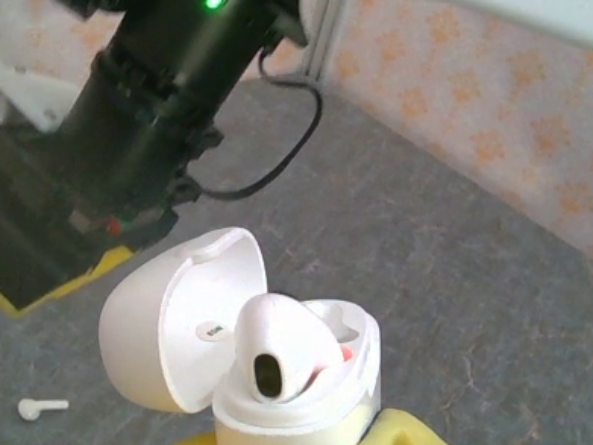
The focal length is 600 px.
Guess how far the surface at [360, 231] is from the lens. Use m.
0.692
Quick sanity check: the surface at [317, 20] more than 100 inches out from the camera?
no
